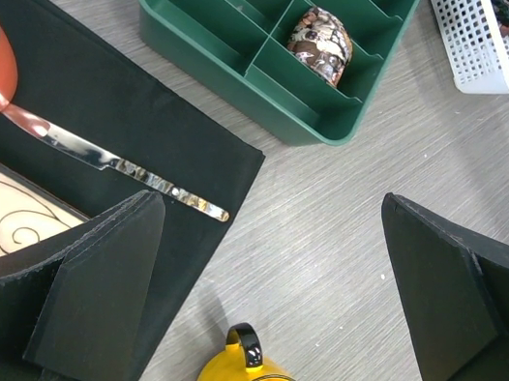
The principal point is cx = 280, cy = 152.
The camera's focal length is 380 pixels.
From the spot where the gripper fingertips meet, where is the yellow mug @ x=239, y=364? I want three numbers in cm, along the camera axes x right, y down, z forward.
(-3.2, 16.3, 17.4)
